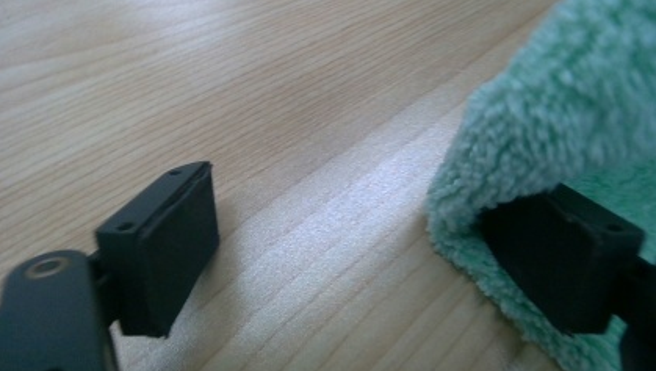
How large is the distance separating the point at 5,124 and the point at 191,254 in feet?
0.315

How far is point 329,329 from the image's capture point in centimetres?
9.1

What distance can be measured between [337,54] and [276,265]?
8.5cm

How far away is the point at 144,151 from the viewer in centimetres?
11.3

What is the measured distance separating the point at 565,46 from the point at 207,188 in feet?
0.266

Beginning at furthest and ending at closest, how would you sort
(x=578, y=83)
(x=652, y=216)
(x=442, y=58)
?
(x=442, y=58) → (x=652, y=216) → (x=578, y=83)

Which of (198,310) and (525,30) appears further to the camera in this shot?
(525,30)

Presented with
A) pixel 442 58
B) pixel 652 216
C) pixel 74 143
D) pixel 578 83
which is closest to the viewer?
pixel 578 83

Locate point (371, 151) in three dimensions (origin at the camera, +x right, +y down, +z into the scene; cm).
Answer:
(1.5, -1.2, 11.5)

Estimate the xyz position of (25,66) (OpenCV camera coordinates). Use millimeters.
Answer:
(-113, -45, 127)

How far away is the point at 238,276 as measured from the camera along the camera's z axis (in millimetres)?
97

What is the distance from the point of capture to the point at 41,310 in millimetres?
52

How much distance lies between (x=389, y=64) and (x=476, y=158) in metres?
0.071

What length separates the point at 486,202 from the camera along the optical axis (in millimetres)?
79

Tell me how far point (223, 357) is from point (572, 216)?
0.086m

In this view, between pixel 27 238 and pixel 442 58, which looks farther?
pixel 442 58

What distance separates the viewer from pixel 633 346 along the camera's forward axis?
0.057 meters

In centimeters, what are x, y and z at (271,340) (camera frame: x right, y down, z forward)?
(-1.5, 4.1, 9.0)

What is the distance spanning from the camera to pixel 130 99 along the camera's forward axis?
12.2 cm

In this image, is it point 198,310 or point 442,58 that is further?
point 442,58

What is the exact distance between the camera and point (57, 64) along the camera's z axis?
0.420 feet

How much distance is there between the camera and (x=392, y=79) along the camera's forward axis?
130mm

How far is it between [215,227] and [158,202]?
0.031 metres
